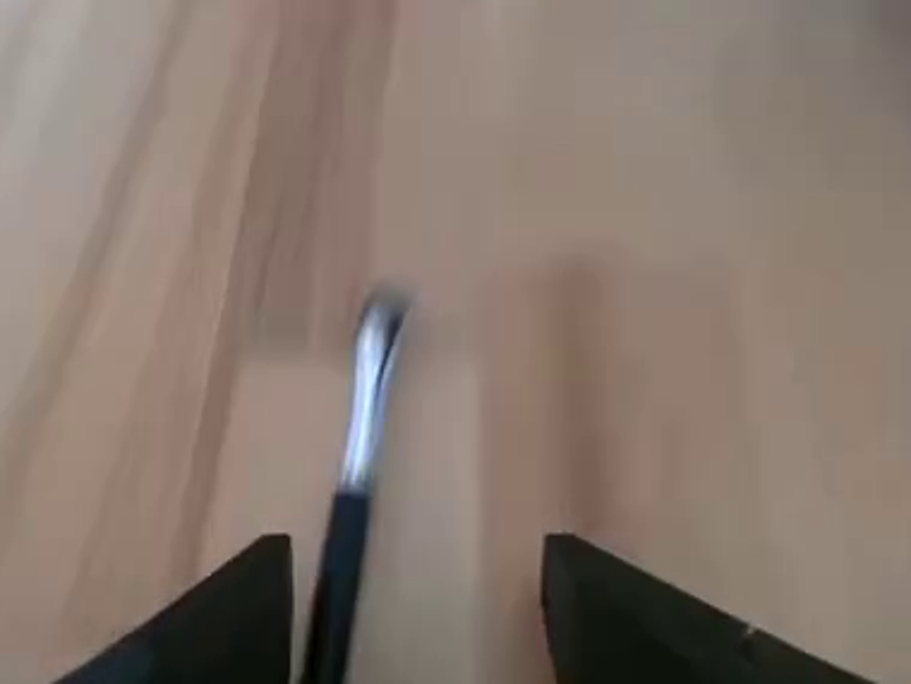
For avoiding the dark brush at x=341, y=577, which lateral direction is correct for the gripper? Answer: right
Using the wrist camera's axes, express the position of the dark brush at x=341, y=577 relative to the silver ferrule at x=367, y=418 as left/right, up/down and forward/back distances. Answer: left: 0.4 centimetres, down: 2.4 centimetres, back: 1.5 centimetres
